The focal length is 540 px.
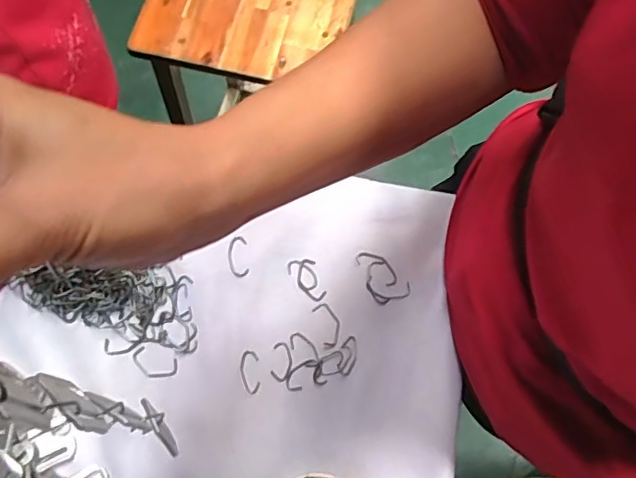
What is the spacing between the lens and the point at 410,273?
494 millimetres

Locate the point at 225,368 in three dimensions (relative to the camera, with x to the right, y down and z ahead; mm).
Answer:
(-79, 111, 465)

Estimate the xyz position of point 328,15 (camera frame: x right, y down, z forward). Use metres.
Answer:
(0.015, -0.332, 0.806)

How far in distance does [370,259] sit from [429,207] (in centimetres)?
7.8

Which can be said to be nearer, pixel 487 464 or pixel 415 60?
pixel 415 60

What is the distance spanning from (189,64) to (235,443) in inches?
21.93

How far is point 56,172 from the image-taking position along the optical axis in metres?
0.15

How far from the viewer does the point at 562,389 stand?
0.34 metres

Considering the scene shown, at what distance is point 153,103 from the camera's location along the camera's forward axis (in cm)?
147.1

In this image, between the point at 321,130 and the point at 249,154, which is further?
the point at 321,130

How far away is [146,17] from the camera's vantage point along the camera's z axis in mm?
800

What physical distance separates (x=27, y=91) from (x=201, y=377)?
13.41 inches

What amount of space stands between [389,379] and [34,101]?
1.240 feet

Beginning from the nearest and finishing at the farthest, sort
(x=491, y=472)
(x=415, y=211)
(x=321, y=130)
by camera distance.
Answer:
(x=321, y=130), (x=415, y=211), (x=491, y=472)

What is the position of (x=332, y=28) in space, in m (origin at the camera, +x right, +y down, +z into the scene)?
(0.021, -0.310, 0.798)

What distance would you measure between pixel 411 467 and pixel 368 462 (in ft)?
0.12

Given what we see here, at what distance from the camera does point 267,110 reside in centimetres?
20.4

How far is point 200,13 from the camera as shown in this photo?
2.649ft

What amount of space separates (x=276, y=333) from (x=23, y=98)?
1.141 ft

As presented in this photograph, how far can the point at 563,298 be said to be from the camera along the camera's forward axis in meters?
0.29

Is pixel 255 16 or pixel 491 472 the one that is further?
pixel 491 472

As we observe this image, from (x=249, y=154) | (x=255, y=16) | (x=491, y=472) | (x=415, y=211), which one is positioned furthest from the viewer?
(x=491, y=472)

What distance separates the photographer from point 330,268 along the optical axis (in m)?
0.50
